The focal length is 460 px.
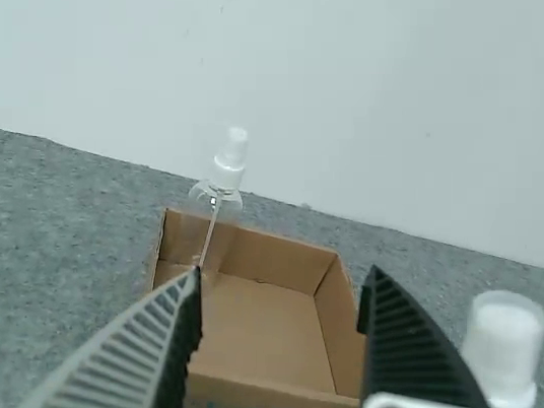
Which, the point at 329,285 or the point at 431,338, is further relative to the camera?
the point at 329,285

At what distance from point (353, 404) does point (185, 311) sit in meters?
0.202

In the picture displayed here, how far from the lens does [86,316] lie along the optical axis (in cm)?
31.8

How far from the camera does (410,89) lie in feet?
1.668

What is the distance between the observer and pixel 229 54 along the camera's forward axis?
461mm

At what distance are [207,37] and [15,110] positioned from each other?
0.211 m

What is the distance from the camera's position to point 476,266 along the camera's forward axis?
61.8 centimetres

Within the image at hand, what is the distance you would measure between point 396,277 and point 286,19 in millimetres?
297

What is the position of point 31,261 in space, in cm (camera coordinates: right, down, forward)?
(-18.2, 4.4, 34.2)

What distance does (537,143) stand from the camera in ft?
1.871

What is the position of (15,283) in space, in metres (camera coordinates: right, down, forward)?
(-0.182, 0.056, 0.319)

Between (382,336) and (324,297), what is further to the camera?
(324,297)

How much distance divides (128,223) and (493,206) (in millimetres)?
468

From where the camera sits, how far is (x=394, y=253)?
56.1cm

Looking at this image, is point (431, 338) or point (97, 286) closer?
point (431, 338)

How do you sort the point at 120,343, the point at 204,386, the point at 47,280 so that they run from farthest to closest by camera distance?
the point at 47,280
the point at 204,386
the point at 120,343

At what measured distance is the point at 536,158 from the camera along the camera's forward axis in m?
0.583

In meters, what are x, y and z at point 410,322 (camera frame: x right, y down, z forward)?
(0.031, 0.027, 0.105)

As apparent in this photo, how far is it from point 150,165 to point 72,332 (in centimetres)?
25.1

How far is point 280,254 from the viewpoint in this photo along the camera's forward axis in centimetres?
40.2

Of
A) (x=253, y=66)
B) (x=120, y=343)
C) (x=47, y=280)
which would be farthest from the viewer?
(x=253, y=66)

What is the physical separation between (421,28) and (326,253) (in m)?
0.253

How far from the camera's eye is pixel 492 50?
0.496 m
